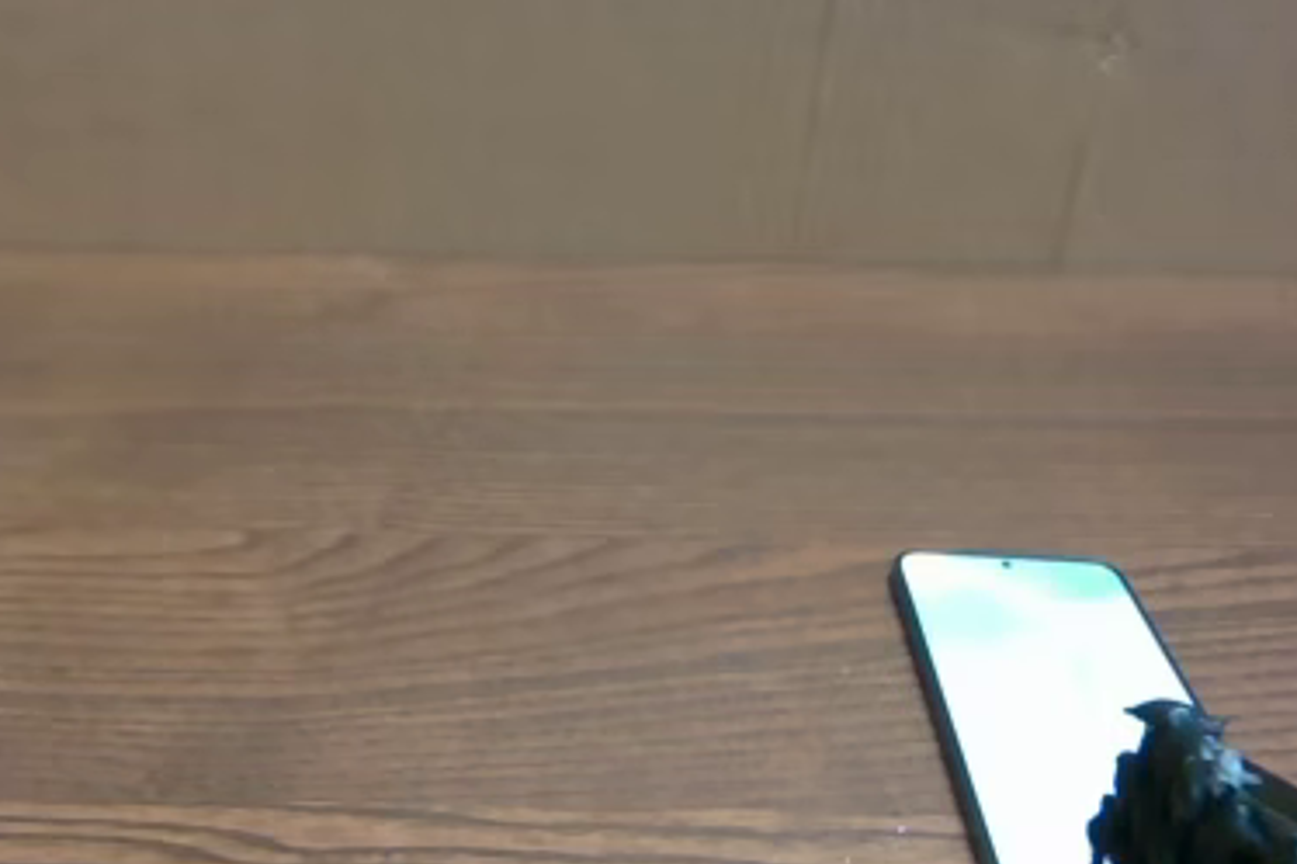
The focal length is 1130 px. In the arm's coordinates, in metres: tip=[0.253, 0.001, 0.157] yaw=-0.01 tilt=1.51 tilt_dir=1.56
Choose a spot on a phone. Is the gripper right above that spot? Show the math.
Phone: pixel (1038, 654)
Where the gripper would land: below the picture
Error right in the picture ≈ 0.171 m
Error up in the picture ≈ 0.193 m
Picture right, in the arm's axes = (cos(yaw), sin(yaw)) = (cos(-0.01), sin(-0.01)) = (1.000, -0.010)
Picture up, in the arm's axes = (-sin(yaw), cos(yaw)) = (0.010, 1.000)
Move = error right × picture right + error up × picture up = 0.171 × (1.000, -0.010) + 0.193 × (0.010, 1.000) = (0.173, 0.191) m
Target = tip + move = (0.253, 0.001) + (0.173, 0.191) = (0.426, 0.192) m
Length of the move = √(0.173² + 0.191²) = 0.258 m
Lined up (within 0.02 m)? 0.258 ≥ 0.02, so no
